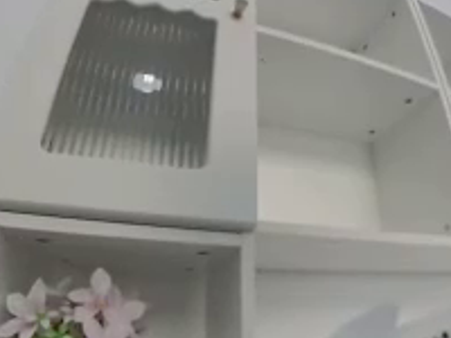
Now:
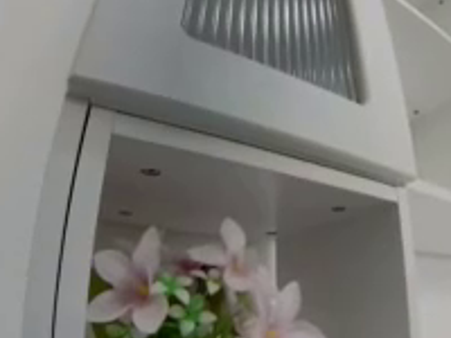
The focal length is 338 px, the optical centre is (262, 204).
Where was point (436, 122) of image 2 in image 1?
[393, 140]
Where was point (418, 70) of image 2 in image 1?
[353, 95]
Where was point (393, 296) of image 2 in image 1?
[239, 328]
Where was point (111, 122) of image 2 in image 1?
out of view
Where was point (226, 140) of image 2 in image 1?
[74, 219]
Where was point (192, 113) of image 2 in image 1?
[44, 206]
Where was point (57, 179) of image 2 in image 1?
out of view
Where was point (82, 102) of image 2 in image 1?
out of view
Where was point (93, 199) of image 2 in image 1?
out of view
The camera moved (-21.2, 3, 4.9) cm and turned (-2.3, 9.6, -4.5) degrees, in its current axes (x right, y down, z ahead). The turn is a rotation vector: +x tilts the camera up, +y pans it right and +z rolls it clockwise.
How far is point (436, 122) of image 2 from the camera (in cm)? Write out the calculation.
Same point in image 1: (393, 140)
Lens distortion: too large to triangulate
Depth ≈ 71.0 cm
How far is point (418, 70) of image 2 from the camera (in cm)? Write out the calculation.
Same point in image 1: (353, 95)
Lens distortion: too large to triangulate
Depth ≈ 59.8 cm
